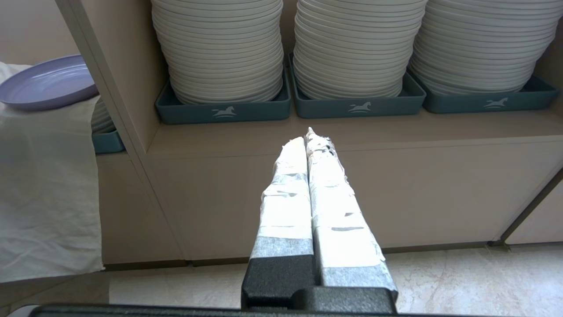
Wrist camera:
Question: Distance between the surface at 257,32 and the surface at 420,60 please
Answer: About 13.5 inches.

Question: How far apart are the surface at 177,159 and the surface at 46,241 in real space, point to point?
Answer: About 13.1 inches.

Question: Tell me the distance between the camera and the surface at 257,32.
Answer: About 19.0 inches.

